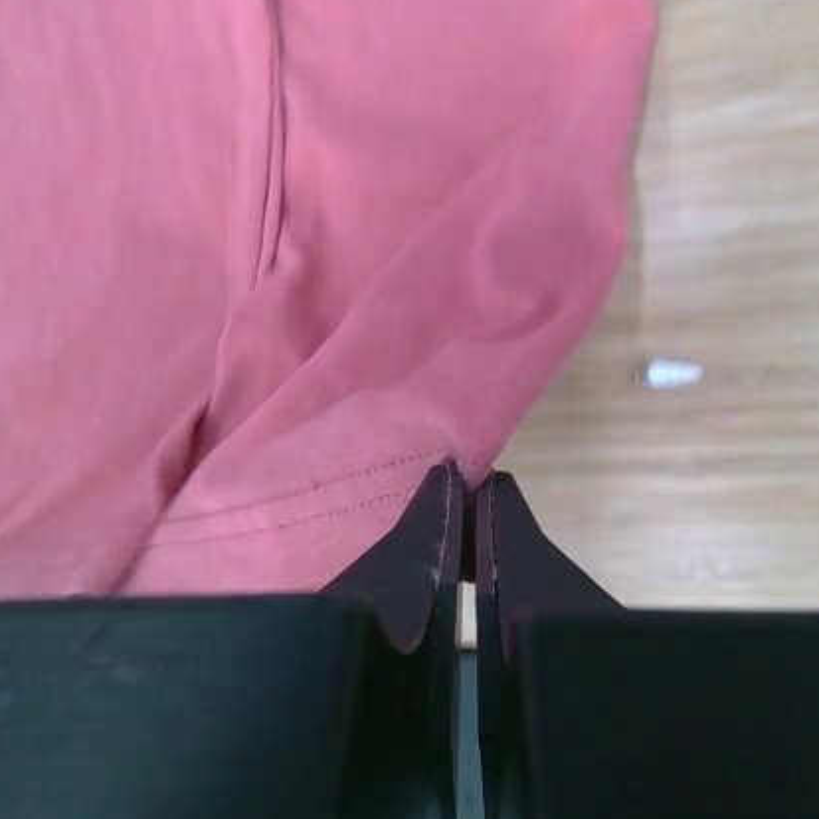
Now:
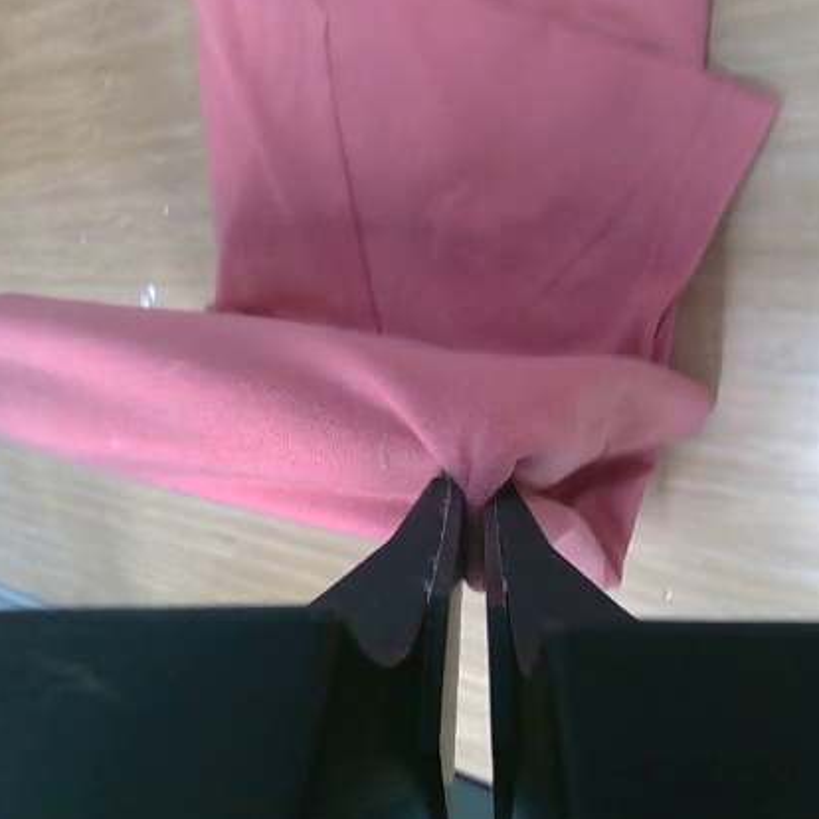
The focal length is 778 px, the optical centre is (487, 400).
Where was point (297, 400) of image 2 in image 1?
moved
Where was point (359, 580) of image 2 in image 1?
on the gripper
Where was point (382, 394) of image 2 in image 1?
moved
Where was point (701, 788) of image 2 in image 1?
on the gripper
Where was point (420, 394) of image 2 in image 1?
moved
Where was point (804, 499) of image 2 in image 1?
[714, 0]
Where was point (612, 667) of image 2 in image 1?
on the gripper
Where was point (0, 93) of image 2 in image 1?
out of view
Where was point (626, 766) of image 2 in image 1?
on the gripper
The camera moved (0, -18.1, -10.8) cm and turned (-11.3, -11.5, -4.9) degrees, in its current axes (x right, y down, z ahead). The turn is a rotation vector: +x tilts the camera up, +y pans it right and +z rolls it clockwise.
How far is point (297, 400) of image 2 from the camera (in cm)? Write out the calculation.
Same point in image 1: it moved, so can't triangulate
Depth ≈ 16.4 cm
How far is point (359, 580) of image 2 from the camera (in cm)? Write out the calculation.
Same point in image 1: it moves with the camera, so can't triangulate
Depth ≈ 9.1 cm
